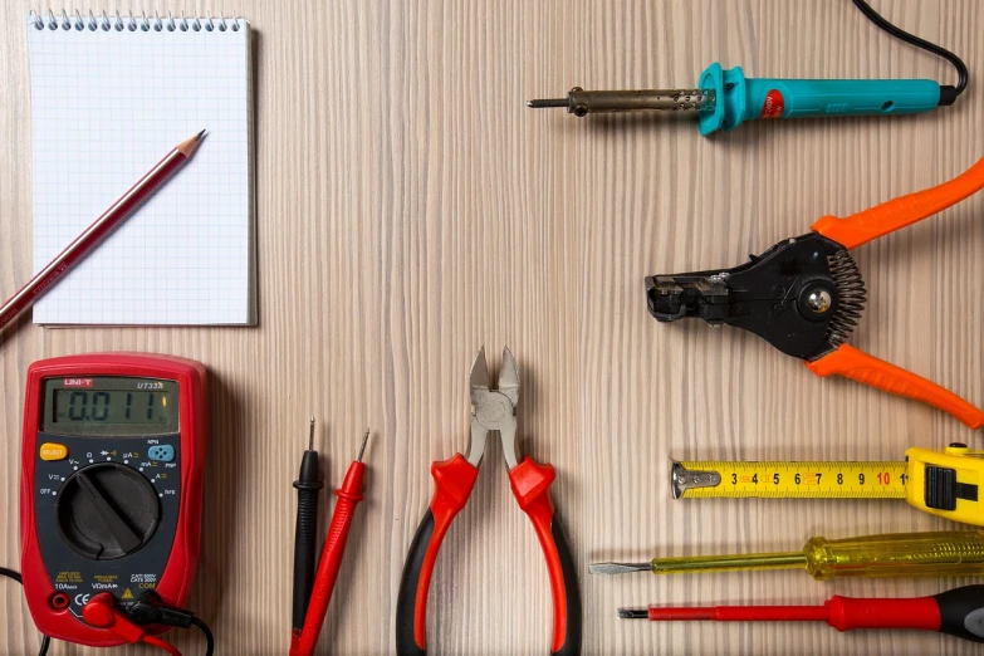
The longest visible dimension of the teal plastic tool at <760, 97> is 199 mm.
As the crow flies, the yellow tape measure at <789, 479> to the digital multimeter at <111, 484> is 316 mm.
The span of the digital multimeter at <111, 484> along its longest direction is 132 mm.
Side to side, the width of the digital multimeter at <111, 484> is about 80 mm.
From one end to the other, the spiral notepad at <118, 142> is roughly 148 mm.
